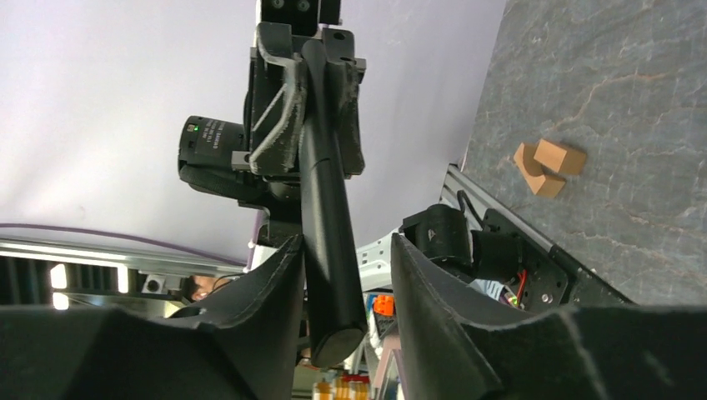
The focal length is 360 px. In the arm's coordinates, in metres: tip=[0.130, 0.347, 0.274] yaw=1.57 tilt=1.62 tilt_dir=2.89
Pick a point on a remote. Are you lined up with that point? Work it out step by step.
Remote: at (324, 192)
Spot straight below the gripper: right of the picture
Gap right in the picture ≈ 0.028 m (as if seen from straight overhead; perspective puts the point's pixel left of the landing spot)
Gap up in the picture ≈ -0.007 m
Picture right, in the arm's axes = (cos(yaw), sin(yaw)) = (cos(1.57), sin(1.57)) = (0.001, 1.000)
Picture up, in the arm's axes = (-sin(yaw), cos(yaw)) = (-1.000, 0.001)
Move = gap right · picture right + gap up · picture up = 0.028 · (0.001, 1.000) + (-0.007) · (-1.000, 0.001) = (0.007, 0.028) m
Target = tip + move = (0.130, 0.347) + (0.007, 0.028) = (0.137, 0.375) m
Distance to move = √(0.007² + 0.028²) = 0.029 m
Lined up (within 0.02 m)? 0.029 ≥ 0.02, so no
